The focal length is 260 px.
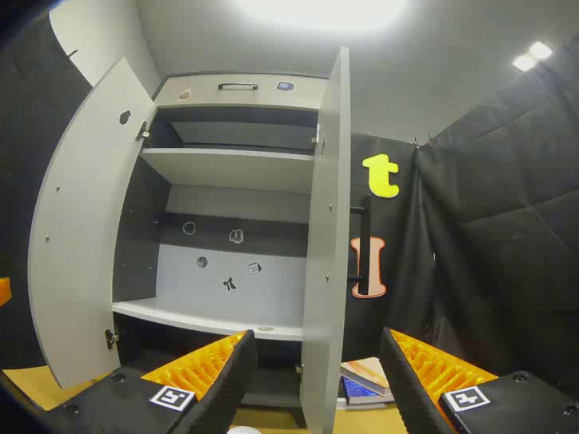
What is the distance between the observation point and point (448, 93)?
1.26 metres

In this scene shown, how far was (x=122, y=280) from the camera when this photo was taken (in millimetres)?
547

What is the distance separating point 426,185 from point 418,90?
0.75 metres

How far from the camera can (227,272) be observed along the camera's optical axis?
2.544 feet

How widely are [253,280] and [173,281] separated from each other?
0.885 ft

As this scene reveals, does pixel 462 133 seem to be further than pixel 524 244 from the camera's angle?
Yes

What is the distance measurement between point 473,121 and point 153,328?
58.10 inches

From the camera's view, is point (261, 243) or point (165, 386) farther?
point (261, 243)

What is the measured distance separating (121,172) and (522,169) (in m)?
1.14

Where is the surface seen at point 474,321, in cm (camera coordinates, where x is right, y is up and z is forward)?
(65.0, -42.8, 66.4)

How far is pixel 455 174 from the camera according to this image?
91.2 centimetres

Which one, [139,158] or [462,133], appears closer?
[139,158]

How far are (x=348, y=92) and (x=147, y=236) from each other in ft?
2.27

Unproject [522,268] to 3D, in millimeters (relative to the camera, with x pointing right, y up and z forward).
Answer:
(666, -168, 493)

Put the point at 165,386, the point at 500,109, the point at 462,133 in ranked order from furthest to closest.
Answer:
1. the point at 462,133
2. the point at 500,109
3. the point at 165,386

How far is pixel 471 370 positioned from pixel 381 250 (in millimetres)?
1097

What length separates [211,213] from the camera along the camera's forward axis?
2.708 ft

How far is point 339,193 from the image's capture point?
0.948 feet

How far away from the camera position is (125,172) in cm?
55.3

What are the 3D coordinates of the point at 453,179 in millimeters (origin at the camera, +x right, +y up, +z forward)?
(692, 191, 923)

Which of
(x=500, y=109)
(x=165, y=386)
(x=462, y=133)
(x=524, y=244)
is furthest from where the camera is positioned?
(x=462, y=133)

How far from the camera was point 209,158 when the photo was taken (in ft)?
2.10

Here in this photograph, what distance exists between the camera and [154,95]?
653mm
